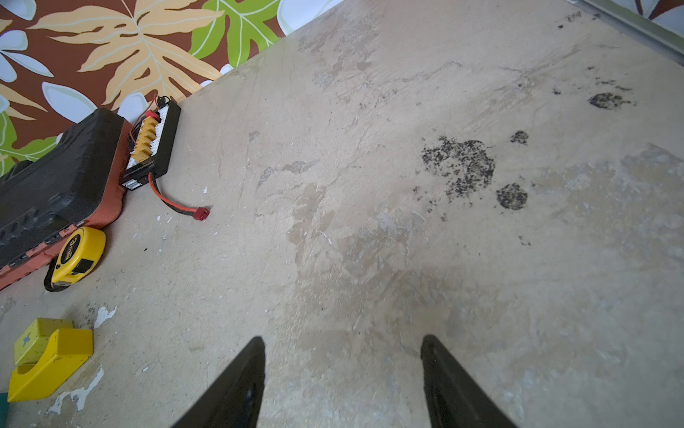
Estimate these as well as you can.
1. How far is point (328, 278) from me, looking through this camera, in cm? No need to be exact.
approx. 19 cm
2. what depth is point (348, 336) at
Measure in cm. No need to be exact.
approx. 17 cm
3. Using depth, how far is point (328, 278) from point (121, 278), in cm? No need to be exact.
approx. 26 cm
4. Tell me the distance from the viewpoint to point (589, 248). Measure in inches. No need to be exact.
approx. 6 in
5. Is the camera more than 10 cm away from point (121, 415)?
yep
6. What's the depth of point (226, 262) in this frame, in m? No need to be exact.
approx. 0.23 m
